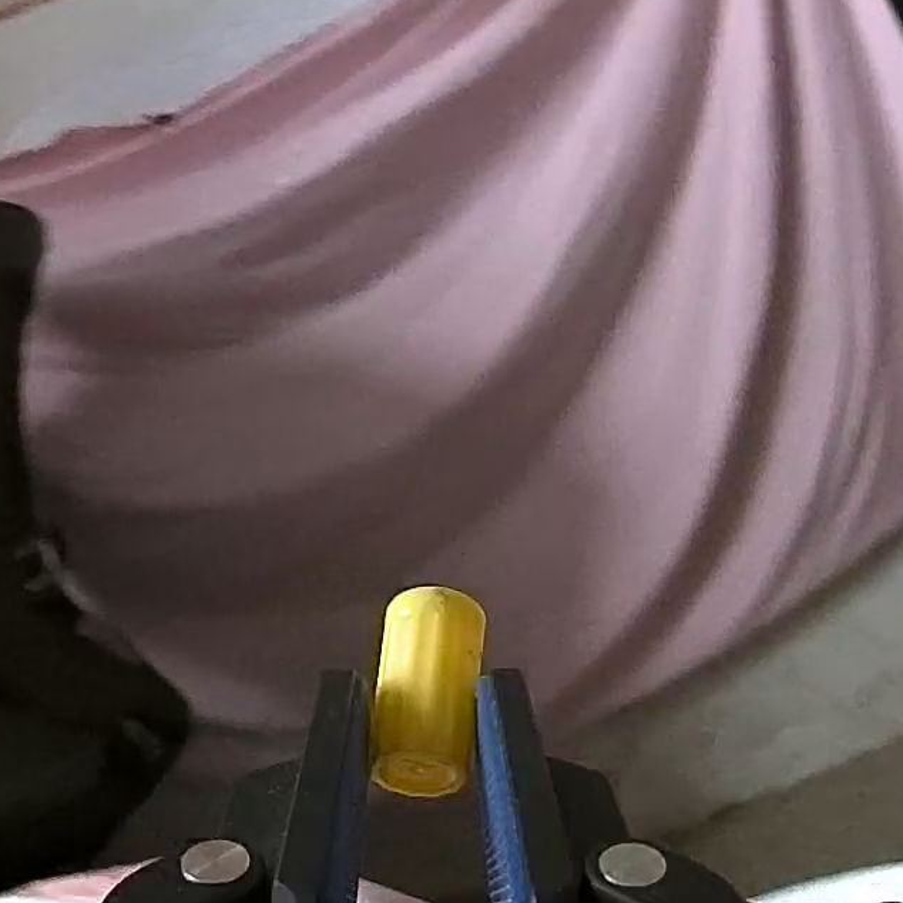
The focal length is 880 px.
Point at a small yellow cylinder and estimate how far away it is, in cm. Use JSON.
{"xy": [435, 631], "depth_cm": 12.8}
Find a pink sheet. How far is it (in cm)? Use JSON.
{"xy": [594, 289], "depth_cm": 107.0}
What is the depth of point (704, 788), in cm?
116.6
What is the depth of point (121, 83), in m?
1.101
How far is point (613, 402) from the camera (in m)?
1.085
